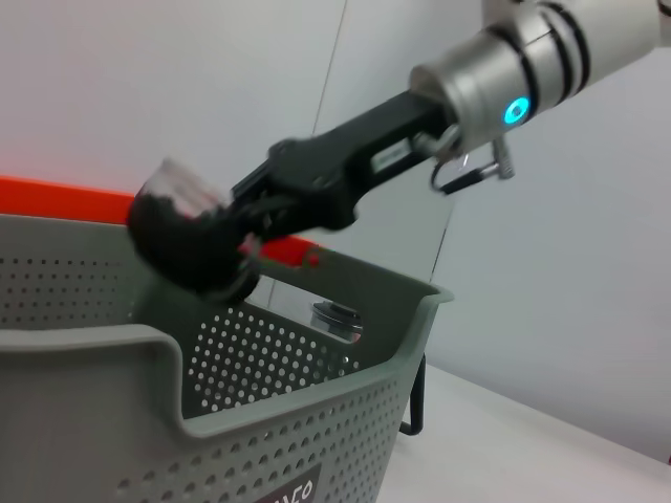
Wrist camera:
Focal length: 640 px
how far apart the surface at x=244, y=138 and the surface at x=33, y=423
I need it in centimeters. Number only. 44.6
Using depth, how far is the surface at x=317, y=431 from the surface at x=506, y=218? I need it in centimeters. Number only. 72.8
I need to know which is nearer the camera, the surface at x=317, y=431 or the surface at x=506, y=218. surface at x=317, y=431
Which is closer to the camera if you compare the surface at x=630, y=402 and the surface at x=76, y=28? surface at x=76, y=28
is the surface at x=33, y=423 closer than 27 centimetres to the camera yes
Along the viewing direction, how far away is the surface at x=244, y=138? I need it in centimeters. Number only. 58.5
